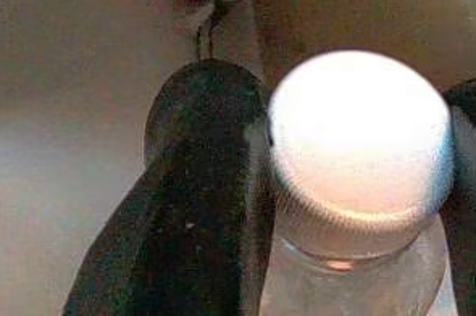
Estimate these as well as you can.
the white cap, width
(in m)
0.024
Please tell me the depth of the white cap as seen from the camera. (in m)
0.089
